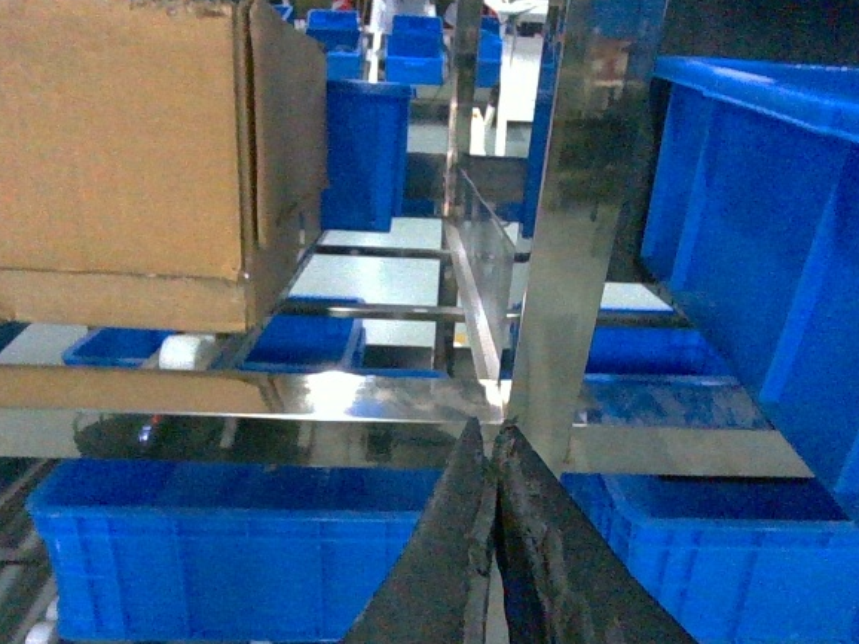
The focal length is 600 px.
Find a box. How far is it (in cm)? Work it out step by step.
Position in the image: (128, 194)
Edge pixels: (132, 326), (138, 1)
Size in the image = √((138 - 132)² + (326 - 1)²) = 325 px
Actual size ≈ 18.9 cm
Depth = focal length · actual size / size in the image = 600 · 18.9 / 325 = 34.9 cm
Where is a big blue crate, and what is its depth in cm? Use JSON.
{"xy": [167, 551], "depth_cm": 56.3}
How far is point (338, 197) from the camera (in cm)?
72.4
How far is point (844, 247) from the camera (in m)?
0.272
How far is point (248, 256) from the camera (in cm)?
36.5
